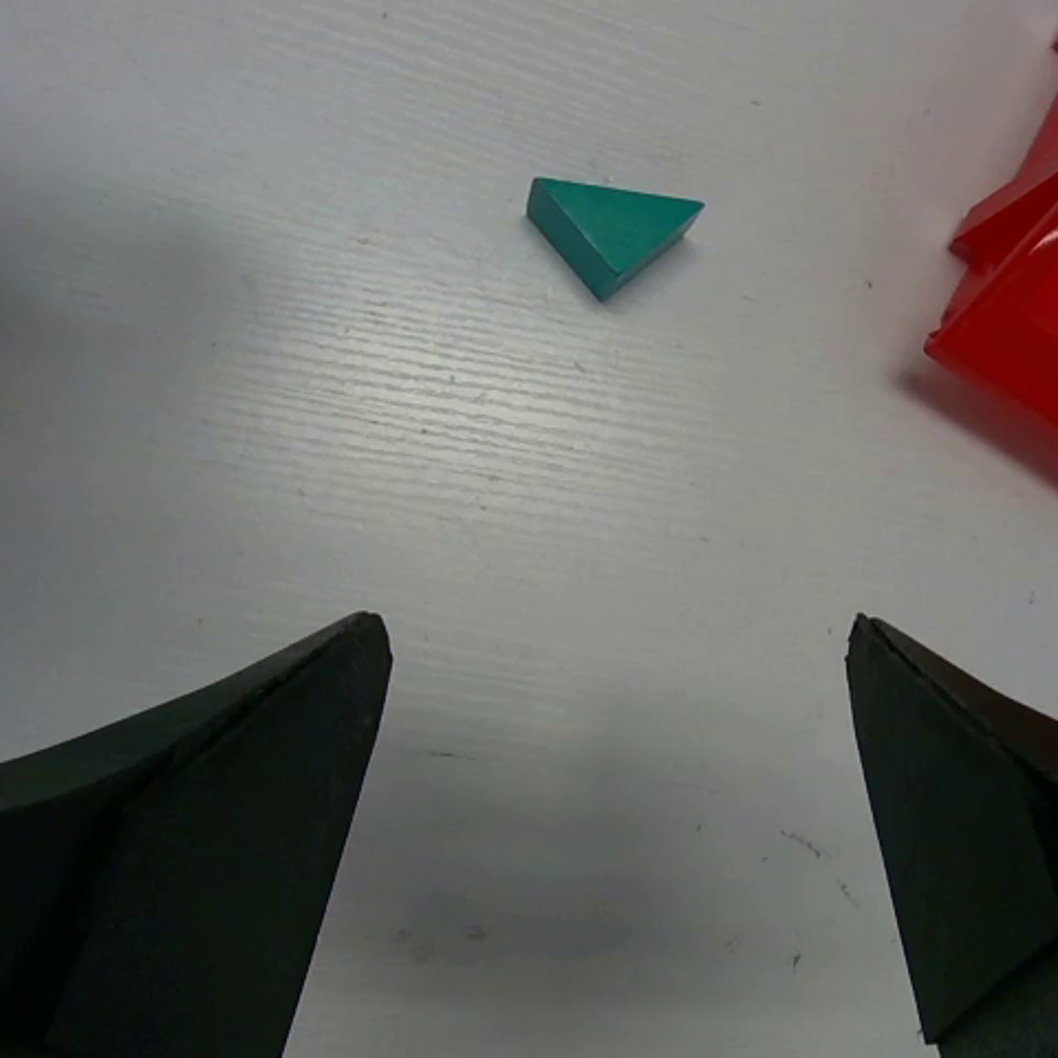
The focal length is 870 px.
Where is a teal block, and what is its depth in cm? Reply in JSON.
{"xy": [611, 232], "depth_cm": 23.9}
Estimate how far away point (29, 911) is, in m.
0.07
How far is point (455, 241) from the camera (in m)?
0.25
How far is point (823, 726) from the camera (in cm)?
27.5
